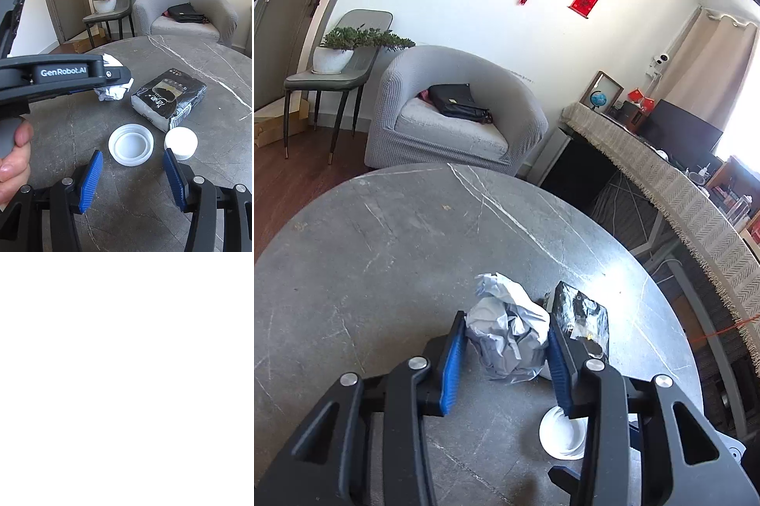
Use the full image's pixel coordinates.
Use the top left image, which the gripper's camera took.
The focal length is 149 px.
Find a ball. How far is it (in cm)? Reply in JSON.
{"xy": [112, 93], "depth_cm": 14.4}
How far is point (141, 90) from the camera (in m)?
0.154
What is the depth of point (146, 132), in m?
0.136
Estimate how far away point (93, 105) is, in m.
0.183
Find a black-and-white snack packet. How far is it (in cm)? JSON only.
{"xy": [168, 96], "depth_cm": 14.0}
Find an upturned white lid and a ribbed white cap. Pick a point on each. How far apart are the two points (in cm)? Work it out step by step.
Upturned white lid: at (131, 144), depth ≈ 13.7 cm
Ribbed white cap: at (181, 142), depth ≈ 12.4 cm
Difference across the image ≈ 4.4 cm
Depth difference = 13.7 - 12.4 = 1.3 cm
Distance = √(difference across the image² + depth difference²) = √(4.4² + 1.3²) = 4.6 cm
